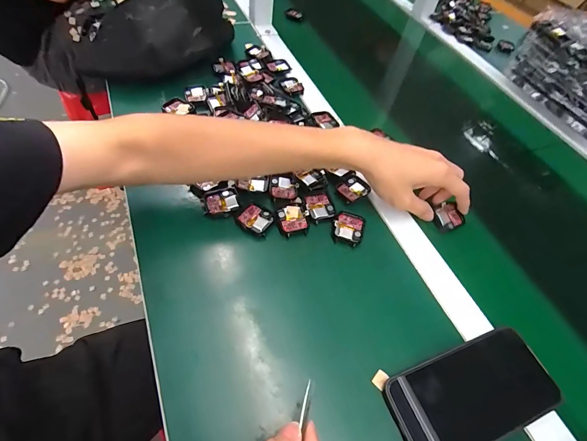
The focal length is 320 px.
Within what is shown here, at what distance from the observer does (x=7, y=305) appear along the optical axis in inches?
39.91

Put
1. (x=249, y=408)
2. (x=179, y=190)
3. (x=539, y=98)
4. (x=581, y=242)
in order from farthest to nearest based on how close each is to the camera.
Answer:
(x=581, y=242) > (x=539, y=98) > (x=179, y=190) > (x=249, y=408)

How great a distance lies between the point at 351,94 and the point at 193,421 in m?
0.97

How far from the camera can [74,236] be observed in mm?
1161

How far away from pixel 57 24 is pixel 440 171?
98.9cm

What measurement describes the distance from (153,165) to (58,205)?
3.922ft

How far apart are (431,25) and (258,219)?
75.1 centimetres

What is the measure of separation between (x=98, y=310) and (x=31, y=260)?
1.002ft

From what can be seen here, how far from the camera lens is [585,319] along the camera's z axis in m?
0.73

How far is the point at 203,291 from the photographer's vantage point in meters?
0.35

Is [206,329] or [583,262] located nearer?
[206,329]

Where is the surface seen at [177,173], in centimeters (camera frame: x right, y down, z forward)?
(-12.2, -4.9, 33.7)

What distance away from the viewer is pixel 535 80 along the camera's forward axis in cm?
65.1

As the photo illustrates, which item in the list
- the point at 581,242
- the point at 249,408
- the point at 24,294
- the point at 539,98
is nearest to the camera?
the point at 249,408

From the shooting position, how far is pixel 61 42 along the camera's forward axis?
859 mm

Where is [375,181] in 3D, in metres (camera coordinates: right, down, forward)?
(0.096, -0.046, 0.378)

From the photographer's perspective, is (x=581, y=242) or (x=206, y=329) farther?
(x=581, y=242)

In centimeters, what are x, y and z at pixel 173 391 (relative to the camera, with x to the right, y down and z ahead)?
(-10.9, 15.6, 29.3)

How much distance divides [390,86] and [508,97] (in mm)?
423

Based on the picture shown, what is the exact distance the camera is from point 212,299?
341mm

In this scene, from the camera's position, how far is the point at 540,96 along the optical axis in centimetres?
64.6

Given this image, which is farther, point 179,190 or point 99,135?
point 179,190

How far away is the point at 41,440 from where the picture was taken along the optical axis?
379 millimetres
